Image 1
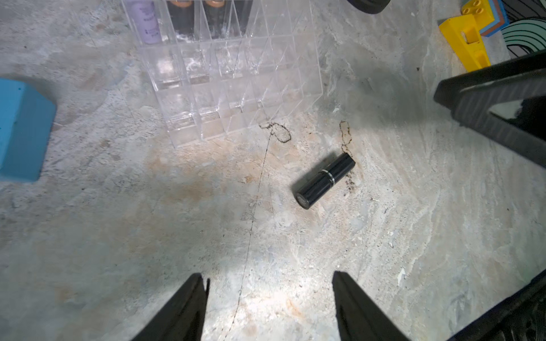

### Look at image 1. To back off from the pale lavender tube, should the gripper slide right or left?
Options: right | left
right

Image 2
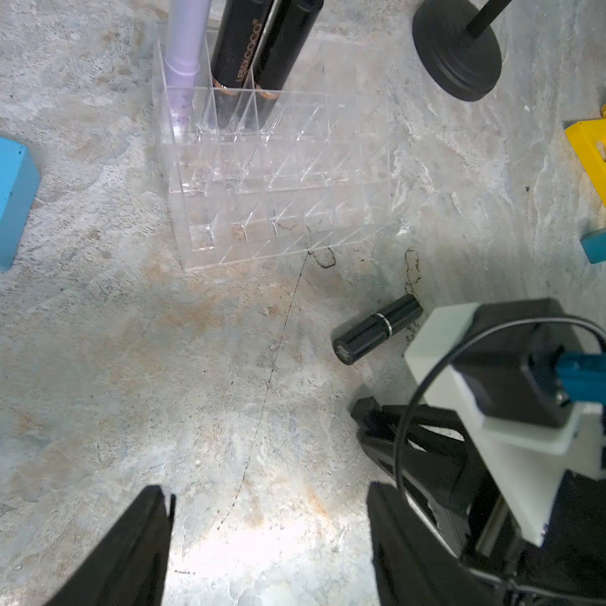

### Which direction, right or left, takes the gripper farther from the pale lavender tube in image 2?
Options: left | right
right

